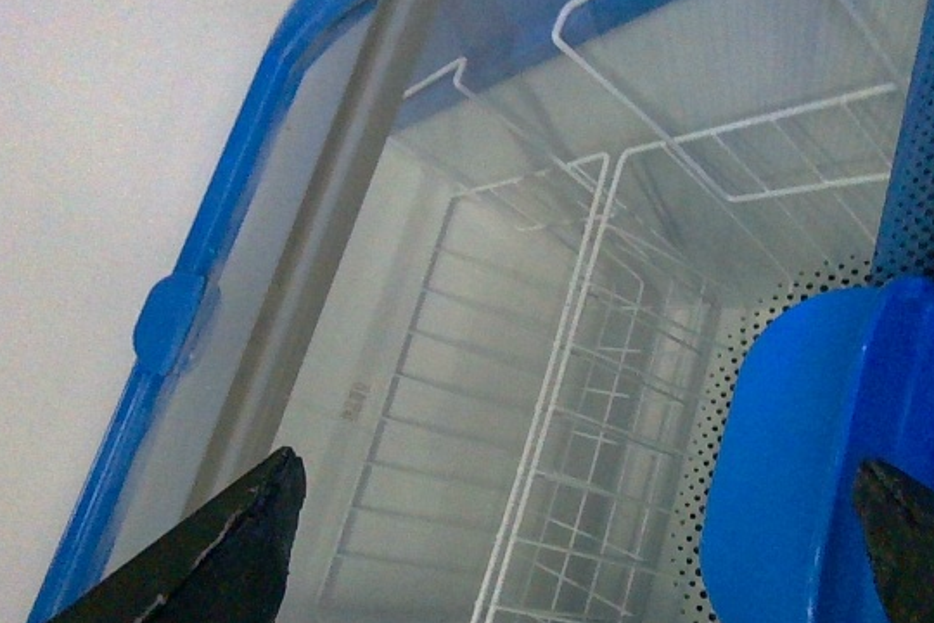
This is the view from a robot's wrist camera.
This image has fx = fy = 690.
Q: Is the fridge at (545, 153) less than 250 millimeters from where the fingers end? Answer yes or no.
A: No
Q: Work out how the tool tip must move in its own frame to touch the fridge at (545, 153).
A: Right by 13 millimeters, down by 69 millimeters, forward by 422 millimeters
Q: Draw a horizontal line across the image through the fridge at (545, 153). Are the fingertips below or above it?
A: Below
